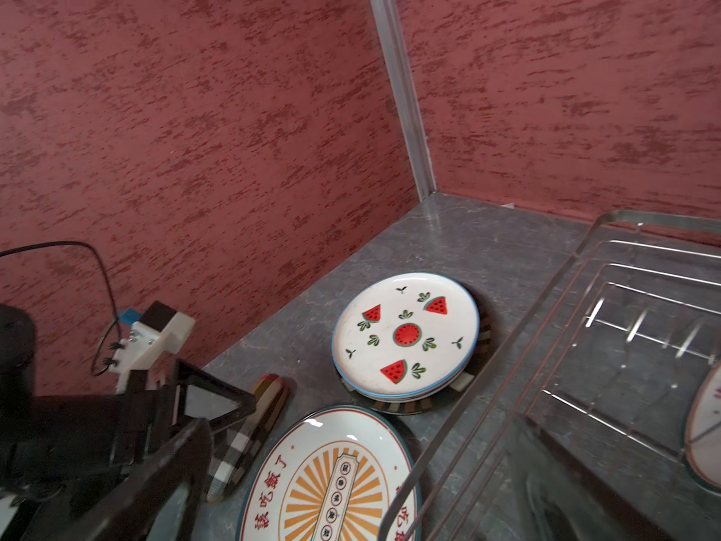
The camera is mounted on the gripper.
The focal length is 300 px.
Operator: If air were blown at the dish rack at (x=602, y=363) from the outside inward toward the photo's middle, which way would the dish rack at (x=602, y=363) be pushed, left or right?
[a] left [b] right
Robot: a
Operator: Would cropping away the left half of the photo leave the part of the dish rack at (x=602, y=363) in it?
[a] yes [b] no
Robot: a
